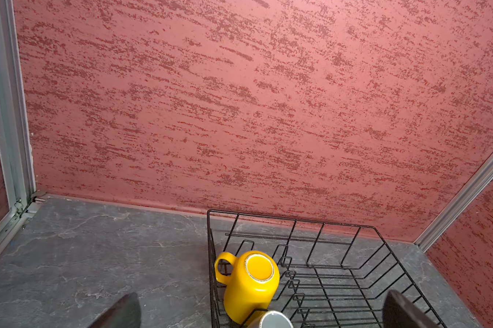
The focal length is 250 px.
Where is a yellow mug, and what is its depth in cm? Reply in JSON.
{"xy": [252, 281], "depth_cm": 39.0}
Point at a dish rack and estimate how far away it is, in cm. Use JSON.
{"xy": [340, 268], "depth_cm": 63.3}
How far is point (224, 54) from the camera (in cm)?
46.2
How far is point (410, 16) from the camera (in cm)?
48.0
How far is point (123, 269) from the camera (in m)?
0.459
